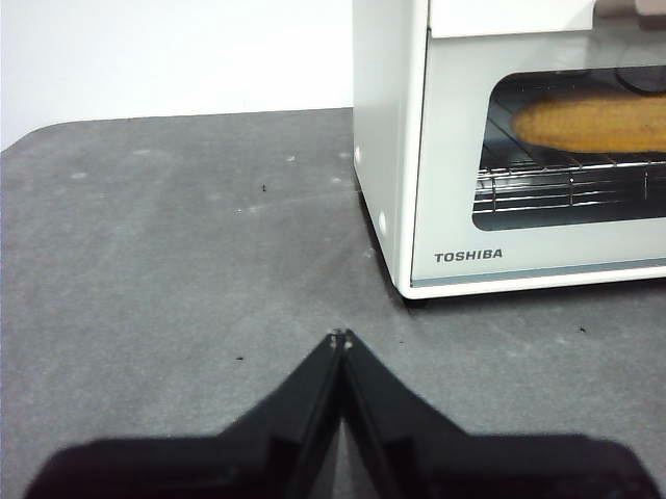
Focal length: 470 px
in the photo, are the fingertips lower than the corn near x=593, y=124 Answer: Yes.
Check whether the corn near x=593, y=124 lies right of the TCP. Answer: Yes.
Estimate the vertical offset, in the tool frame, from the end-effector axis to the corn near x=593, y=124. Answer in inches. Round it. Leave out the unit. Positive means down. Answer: -2
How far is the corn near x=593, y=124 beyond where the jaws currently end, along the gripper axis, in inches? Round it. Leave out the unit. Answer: 6
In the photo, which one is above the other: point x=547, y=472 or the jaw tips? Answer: The jaw tips.
